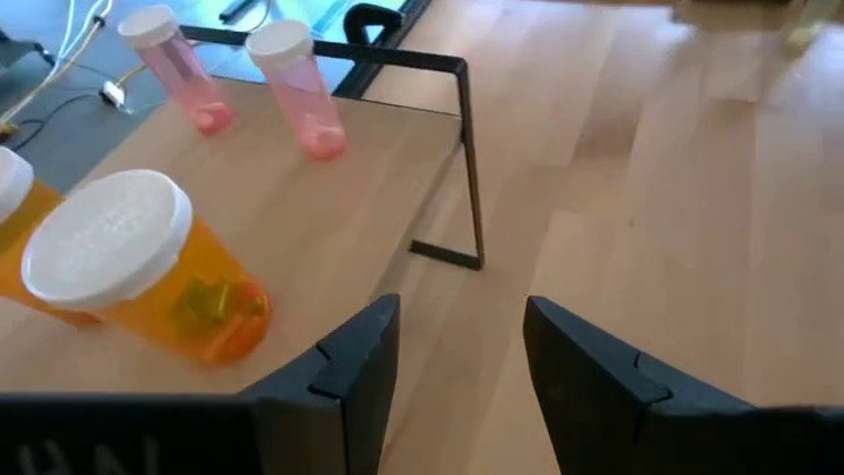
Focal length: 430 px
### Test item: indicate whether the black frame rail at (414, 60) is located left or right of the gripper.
The answer is left.

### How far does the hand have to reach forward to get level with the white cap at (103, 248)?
Still 2.4 centimetres.

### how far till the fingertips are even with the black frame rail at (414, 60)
Roughly 12.2 centimetres ahead of the tips.

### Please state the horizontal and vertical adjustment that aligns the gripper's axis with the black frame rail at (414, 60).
The gripper should go 1.6 centimetres left and 6.8 centimetres up.

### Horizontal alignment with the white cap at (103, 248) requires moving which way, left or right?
The answer is left.

